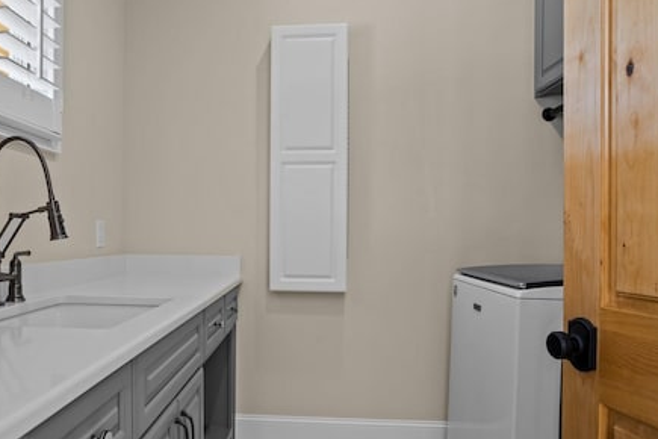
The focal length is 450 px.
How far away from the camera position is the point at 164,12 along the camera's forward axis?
2.28 meters

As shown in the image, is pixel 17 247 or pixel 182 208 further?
pixel 182 208

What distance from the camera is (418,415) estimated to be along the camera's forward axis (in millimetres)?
2274

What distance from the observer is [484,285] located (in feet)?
5.96

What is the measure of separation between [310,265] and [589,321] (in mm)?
1435

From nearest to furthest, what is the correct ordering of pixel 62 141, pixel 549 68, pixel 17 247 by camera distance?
pixel 17 247 → pixel 62 141 → pixel 549 68

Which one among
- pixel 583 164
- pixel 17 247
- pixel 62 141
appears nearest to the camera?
pixel 583 164

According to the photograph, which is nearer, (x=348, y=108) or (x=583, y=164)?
(x=583, y=164)

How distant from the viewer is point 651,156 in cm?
76

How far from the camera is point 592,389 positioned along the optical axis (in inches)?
33.5

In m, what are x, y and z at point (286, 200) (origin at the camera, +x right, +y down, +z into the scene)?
(-0.22, -0.09, 2.19)

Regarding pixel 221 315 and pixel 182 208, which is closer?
pixel 221 315

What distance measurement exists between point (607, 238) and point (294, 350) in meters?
1.68

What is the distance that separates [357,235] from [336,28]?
991mm

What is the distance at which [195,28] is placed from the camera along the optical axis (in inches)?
89.9

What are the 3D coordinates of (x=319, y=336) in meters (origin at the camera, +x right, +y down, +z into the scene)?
(-0.05, 0.60, 2.26)

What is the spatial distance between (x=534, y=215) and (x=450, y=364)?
32.4 inches

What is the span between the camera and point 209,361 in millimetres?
1962

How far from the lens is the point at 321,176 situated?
7.19ft

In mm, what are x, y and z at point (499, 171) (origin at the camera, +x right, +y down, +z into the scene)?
(809, -224, 2333)

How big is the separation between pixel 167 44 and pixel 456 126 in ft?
4.96

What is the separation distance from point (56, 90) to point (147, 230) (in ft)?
2.84

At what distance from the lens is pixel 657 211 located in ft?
2.47
